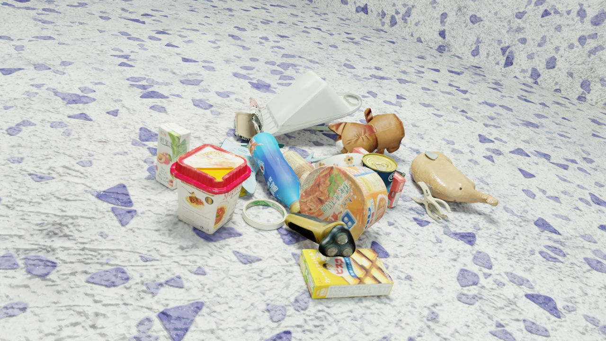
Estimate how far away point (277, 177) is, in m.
0.88
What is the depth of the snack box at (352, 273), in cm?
73.0
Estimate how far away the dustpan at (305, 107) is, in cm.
120.0
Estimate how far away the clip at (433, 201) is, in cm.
98.6
